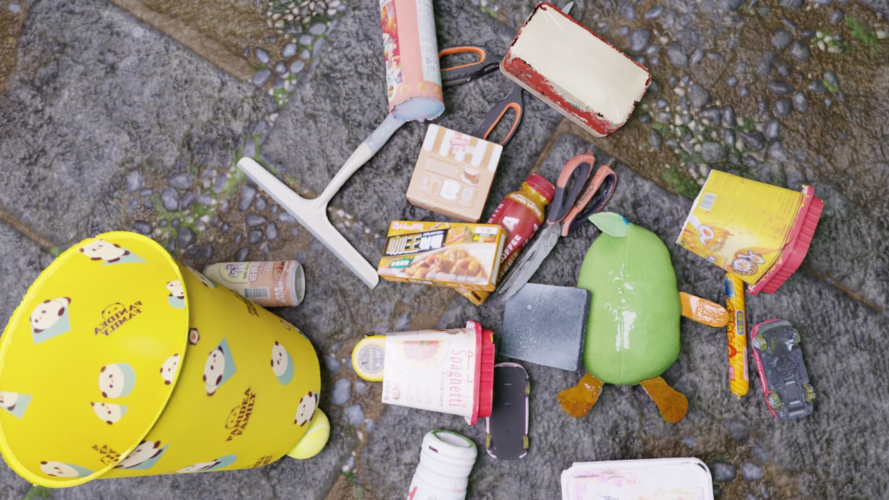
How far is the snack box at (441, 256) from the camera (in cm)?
77.2
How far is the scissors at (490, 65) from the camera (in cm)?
82.8
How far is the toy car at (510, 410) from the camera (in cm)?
78.9
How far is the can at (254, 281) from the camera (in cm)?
80.4
